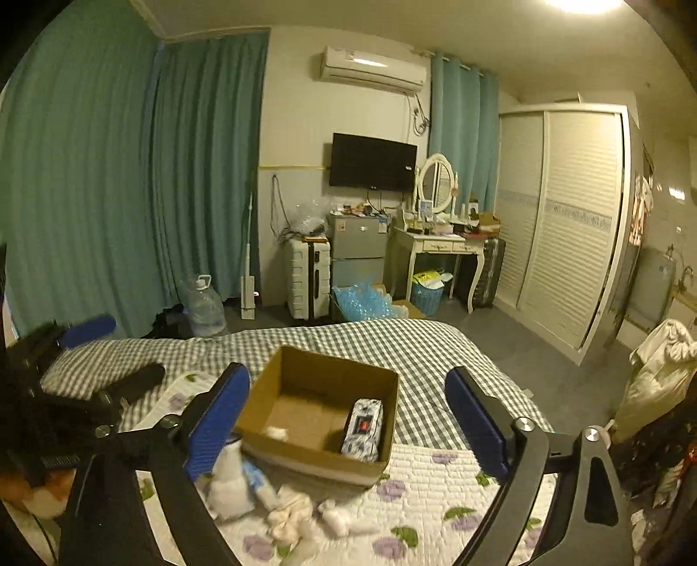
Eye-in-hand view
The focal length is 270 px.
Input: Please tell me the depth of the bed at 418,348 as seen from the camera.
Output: approximately 0.65 meters
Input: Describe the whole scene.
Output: This is a bedroom seen from above a bed with a checkered cover and a white floral quilted spread, where a cardboard box sits near some small loose items. Against the far wall are a suitcase, a small fridge, a television and a white dressing table with an oval mirror. Teal curtains hang on the left, and a white sliding-door wardrobe stands on the right.
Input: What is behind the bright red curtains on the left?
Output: The curtains are teal, not red, and they hide whatever is behind them.
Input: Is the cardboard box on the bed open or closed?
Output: The cardboard box is open at the top.
